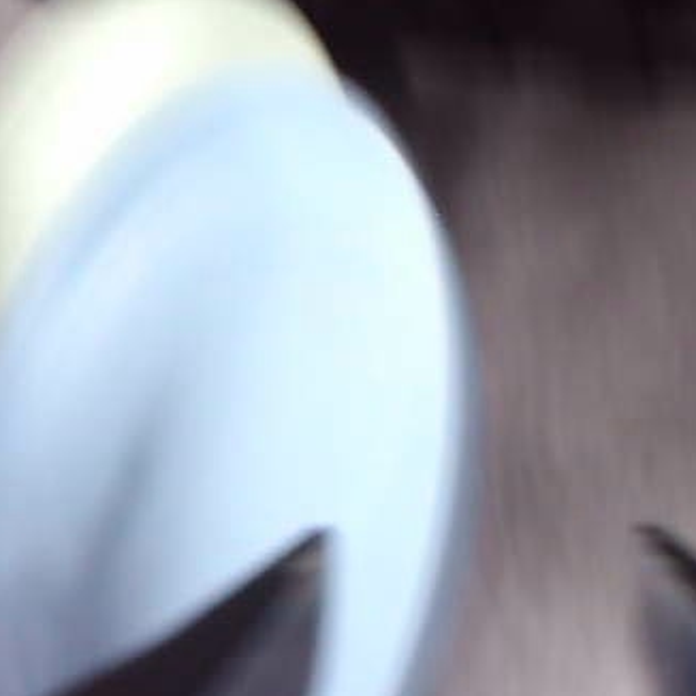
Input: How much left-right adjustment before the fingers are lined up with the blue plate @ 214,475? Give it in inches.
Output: left: 2.6
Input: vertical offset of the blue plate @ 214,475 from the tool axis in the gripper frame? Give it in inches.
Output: down: 1.5
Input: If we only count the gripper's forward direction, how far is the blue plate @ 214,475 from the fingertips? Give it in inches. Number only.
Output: 3.7
